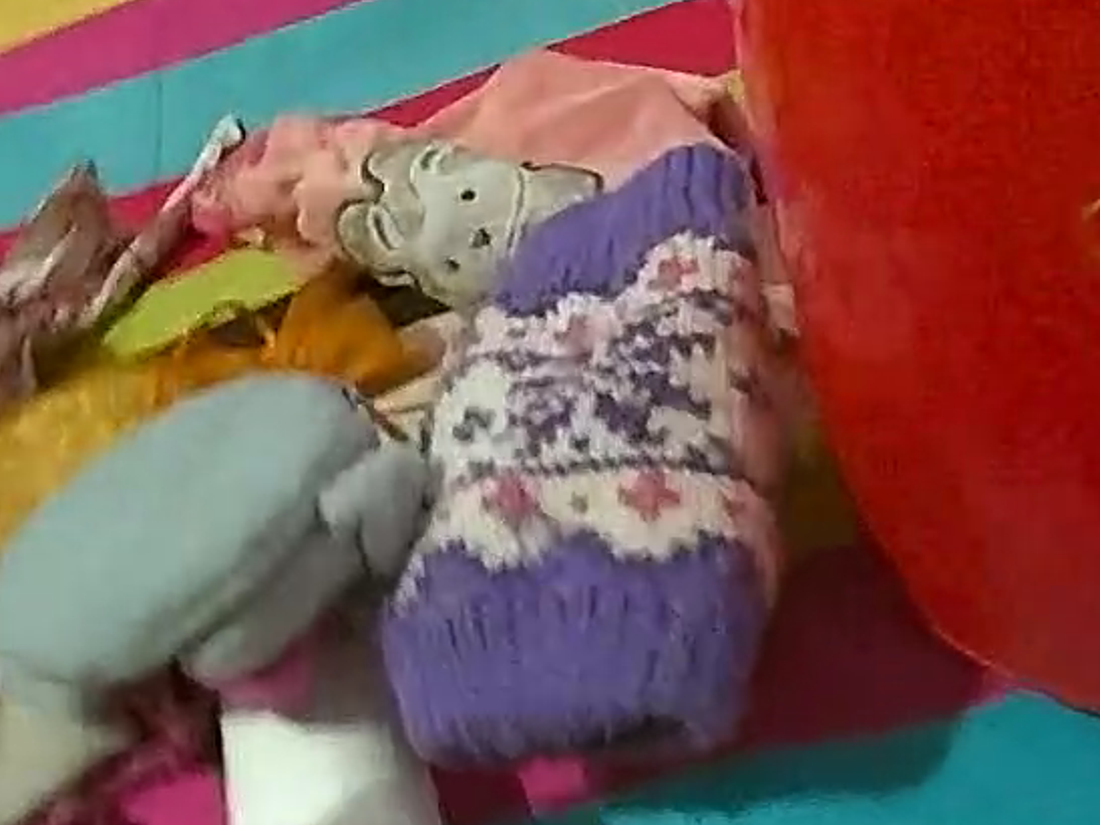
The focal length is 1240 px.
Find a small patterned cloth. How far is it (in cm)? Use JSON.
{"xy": [594, 578], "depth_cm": 19.6}
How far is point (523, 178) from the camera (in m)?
0.30
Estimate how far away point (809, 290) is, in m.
0.18
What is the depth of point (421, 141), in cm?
31.8
